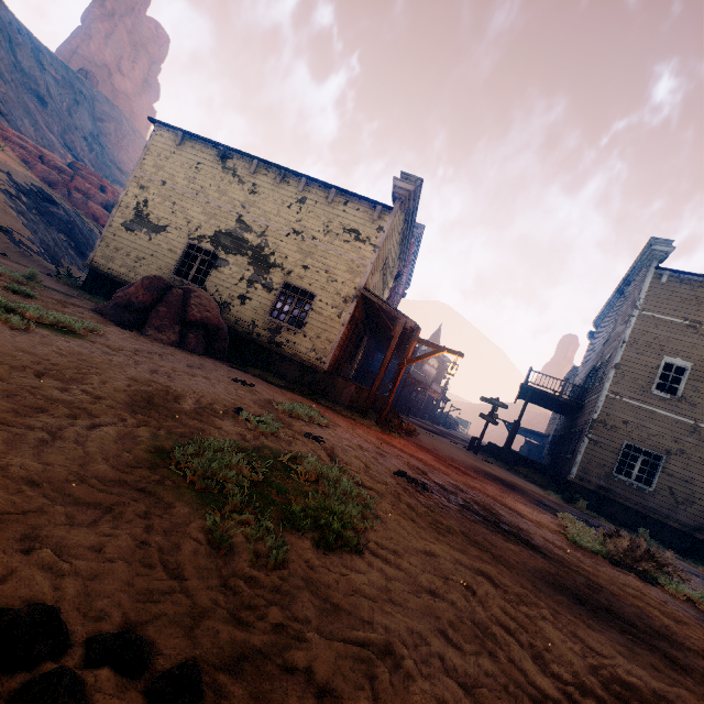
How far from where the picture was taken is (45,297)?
26.5 feet

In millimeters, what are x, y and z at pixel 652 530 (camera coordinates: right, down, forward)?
(11926, 7086, 13953)

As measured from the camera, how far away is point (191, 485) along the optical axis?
2.53 meters

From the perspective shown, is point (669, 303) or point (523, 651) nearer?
point (523, 651)

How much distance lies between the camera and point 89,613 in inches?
48.4

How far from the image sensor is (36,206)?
2180 centimetres

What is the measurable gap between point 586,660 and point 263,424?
13.1 feet

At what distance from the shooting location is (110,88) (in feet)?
244

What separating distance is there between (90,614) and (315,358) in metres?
11.0

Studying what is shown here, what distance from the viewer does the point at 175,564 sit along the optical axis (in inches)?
65.3

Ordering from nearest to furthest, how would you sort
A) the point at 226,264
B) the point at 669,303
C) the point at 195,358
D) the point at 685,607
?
1. the point at 685,607
2. the point at 195,358
3. the point at 226,264
4. the point at 669,303

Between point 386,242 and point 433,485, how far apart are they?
31.9 ft

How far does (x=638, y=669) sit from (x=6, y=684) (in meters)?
3.71

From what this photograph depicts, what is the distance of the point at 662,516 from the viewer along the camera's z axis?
13.9 m

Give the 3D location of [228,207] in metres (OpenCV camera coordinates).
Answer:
(-4.61, -5.39, 13.11)

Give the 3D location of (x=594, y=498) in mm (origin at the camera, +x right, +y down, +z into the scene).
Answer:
(10271, 6219, 14906)

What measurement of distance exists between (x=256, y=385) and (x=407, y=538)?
641 centimetres

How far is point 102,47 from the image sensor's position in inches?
2822

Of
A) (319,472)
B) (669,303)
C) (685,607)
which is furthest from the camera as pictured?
(669,303)

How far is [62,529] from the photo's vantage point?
154 cm

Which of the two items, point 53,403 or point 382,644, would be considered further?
point 53,403

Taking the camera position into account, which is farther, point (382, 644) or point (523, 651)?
point (523, 651)

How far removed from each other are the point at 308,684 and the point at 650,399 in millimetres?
18632
